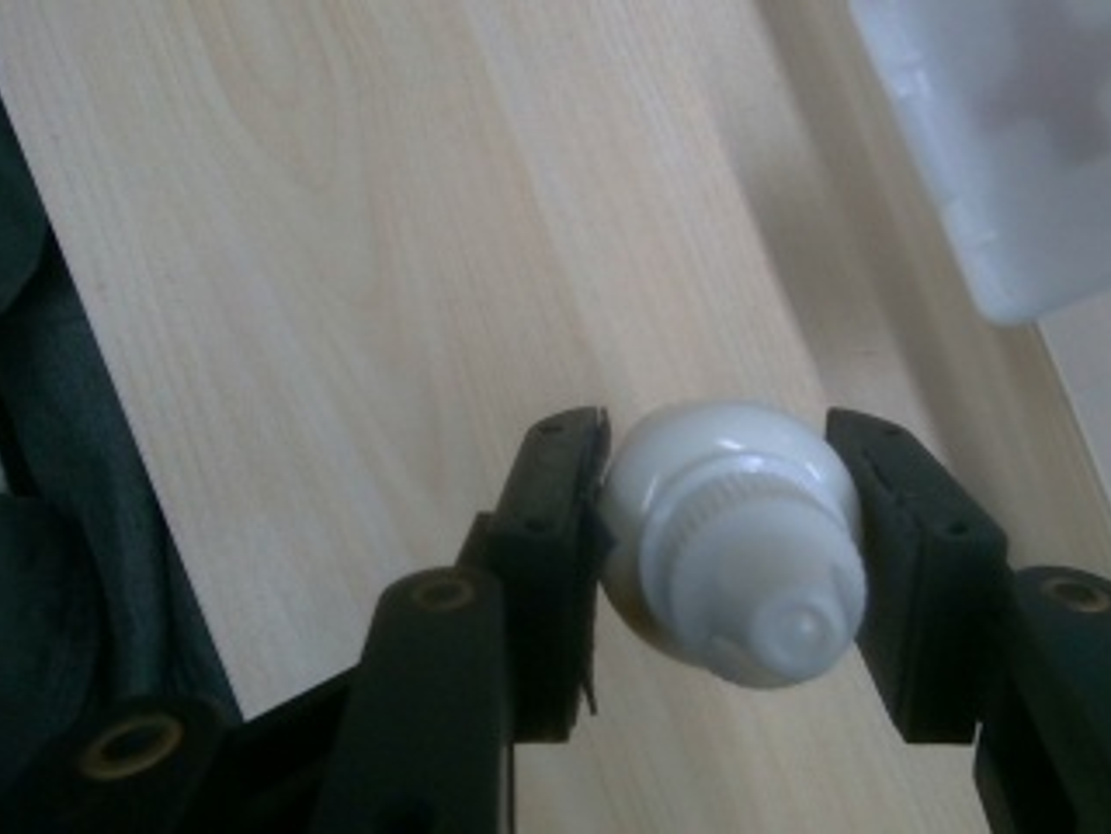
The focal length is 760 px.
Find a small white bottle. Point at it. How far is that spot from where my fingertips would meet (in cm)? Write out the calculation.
Where the fingertips would meet: at (700, 460), depth ≈ 11.2 cm
Small white bottle: at (730, 568), depth ≈ 7.1 cm
Forward = object depth − fingertip depth = 7.1 − 11.2 = -4.1 cm
Right of the fingertips ≈ 0.0 cm
Down from the fingertips ≈ 0.8 cm
Distance = √(forward² + right² + down²) = √((-4.1)² + 0.0² + 0.8²) = 4.2 cm
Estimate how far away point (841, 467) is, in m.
0.091
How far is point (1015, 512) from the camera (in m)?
0.189
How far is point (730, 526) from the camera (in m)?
0.074
